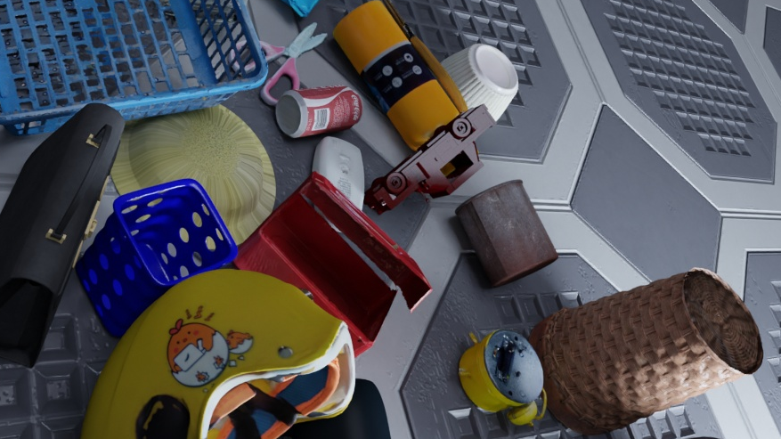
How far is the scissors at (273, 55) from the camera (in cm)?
98.5
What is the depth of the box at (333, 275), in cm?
80.2
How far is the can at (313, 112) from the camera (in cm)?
93.8
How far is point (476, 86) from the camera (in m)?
1.107
